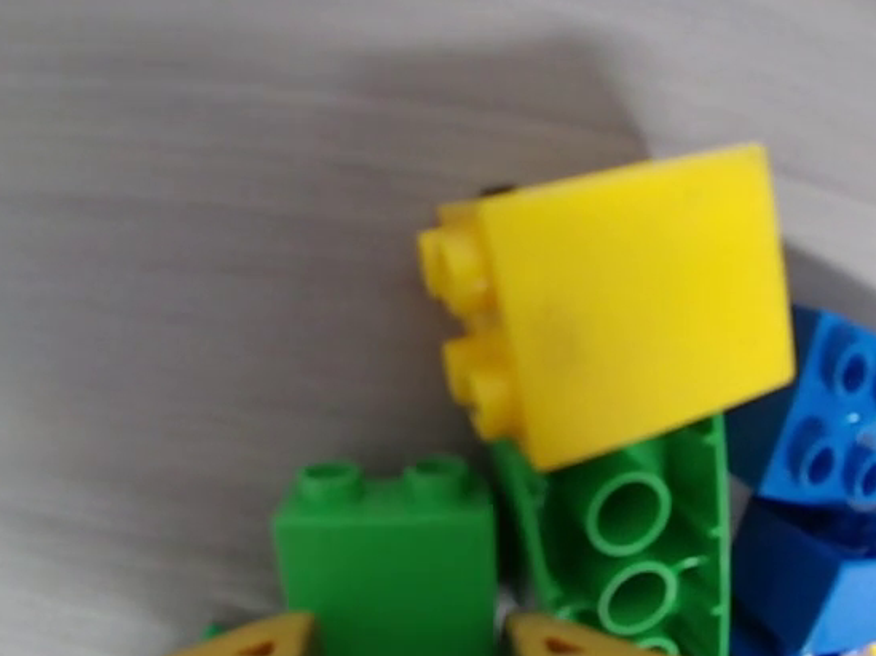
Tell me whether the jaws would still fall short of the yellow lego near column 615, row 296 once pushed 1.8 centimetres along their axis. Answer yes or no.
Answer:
No
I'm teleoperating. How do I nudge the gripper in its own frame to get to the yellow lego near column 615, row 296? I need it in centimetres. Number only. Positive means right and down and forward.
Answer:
+2.2, -5.3, +0.8
